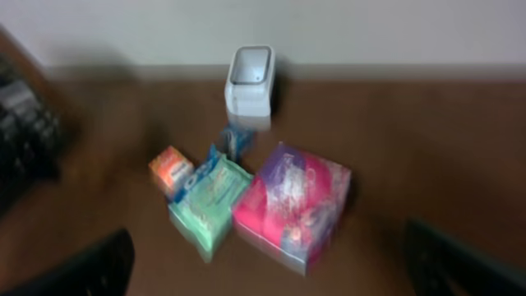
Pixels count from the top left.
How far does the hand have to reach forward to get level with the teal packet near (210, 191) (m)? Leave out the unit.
0.260
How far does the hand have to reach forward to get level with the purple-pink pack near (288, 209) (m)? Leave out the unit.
0.201
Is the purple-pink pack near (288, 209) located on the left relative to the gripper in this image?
Nope.
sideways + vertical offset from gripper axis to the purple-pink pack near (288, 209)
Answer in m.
right by 0.033, then down by 0.139
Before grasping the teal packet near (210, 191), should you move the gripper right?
Nope.
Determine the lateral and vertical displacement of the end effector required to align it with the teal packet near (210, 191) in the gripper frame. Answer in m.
left by 0.076, then down by 0.154
